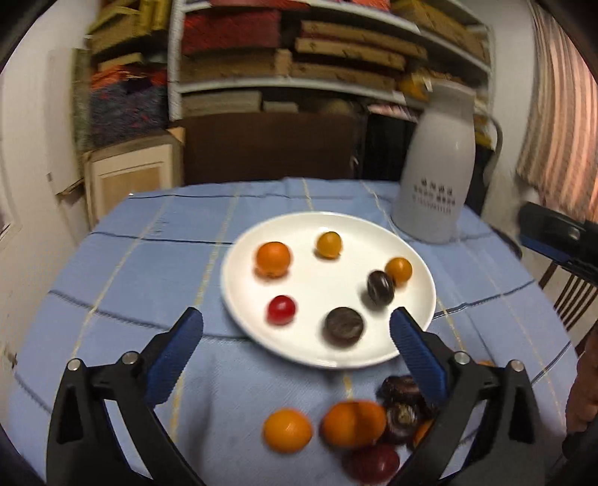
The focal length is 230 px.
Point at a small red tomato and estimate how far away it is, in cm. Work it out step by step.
Pixel: (281, 307)
Endpoints: (281, 295), (281, 325)
Size in pixels = 325 - 295 = 30 px
Actual size ≈ 3.0 cm
Distance = focal length · actual size / size in pixels = 230 · 3.0 / 30 = 23.0 cm
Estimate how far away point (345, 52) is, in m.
0.769
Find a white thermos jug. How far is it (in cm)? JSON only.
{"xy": [439, 164], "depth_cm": 31.0}
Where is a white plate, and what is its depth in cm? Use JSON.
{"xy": [320, 286], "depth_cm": 27.9}
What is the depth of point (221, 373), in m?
0.184
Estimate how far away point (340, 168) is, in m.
1.107
